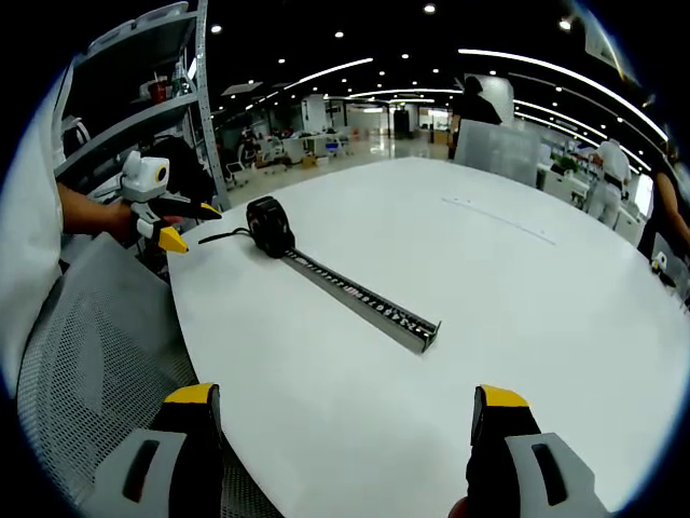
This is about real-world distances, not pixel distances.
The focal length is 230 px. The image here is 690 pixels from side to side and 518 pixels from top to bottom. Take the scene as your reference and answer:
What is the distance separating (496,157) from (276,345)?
3.855ft

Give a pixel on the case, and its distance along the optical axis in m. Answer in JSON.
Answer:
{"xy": [271, 226], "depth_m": 0.320}

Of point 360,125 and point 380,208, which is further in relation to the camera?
point 360,125

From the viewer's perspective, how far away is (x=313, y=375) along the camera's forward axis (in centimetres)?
17.5

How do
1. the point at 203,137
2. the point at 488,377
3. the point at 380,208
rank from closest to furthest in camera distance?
the point at 488,377, the point at 380,208, the point at 203,137

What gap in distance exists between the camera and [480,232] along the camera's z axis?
1.075ft

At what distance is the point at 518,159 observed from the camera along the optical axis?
748mm

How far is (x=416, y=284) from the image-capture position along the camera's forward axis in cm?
24.8

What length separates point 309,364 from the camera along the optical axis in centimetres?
18.3

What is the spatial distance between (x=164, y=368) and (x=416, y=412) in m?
0.28

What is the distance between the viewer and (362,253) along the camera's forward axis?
0.30m

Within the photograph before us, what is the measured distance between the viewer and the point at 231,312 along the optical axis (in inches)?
9.28

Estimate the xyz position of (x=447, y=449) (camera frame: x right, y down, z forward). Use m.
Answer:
(0.070, 0.124, 0.114)

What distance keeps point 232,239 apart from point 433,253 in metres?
0.37

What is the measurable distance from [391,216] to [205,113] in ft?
3.37

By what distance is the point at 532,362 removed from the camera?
15.1 centimetres

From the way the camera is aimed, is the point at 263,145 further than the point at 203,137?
Yes

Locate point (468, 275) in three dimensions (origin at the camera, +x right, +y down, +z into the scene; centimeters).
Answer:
(14.6, 0.3, 25.1)
